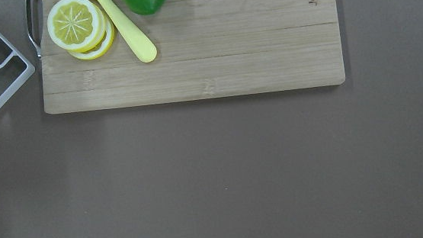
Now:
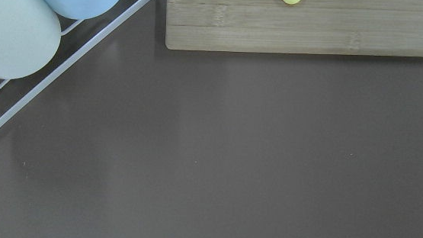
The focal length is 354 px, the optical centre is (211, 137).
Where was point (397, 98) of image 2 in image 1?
[260, 131]
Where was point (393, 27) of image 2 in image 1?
[243, 69]
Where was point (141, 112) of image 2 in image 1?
[34, 172]
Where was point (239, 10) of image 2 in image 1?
[104, 73]
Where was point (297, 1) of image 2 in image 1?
[152, 59]
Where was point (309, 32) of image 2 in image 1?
[168, 84]
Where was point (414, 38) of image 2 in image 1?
[264, 76]
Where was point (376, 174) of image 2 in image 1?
[249, 204]
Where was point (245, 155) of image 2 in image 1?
[129, 200]
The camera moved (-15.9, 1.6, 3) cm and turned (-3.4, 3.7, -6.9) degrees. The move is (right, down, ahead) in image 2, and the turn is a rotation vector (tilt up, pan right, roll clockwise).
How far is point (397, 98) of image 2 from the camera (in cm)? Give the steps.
Same point in image 1: (260, 131)
Lens distortion: small
Without the rotation = (260, 131) rotated by (3.4, -3.7, 6.9) degrees = (239, 115)
Shift in x = 239 − 397 = -158 px
Pixels from centre = 239 − 211 = 28 px
Depth = (focal length × move right − pixels from centre × move ahead) ÷ shift = (354 × (-15.9) − 28 × 3) ÷ (-158) = (-5628.6 − 84) ÷ (-158) = -5712.6 ÷ (-158) = 36.2 cm
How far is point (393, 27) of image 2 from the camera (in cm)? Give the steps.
Same point in image 1: (243, 69)
Lens distortion: small
Without the rotation = (243, 69) rotated by (3.4, -3.7, 6.9) degrees = (230, 50)
Shift in x = 230 − 393 = -163 px
Pixels from centre = 230 − 211 = 19 px
Depth = (focal length × move right − pixels from centre × move ahead) ÷ shift = (354 × (-15.9) − 19 × 3) ÷ (-163) = (-5628.6 − 57) ÷ (-163) = -5685.6 ÷ (-163) = 34.9 cm
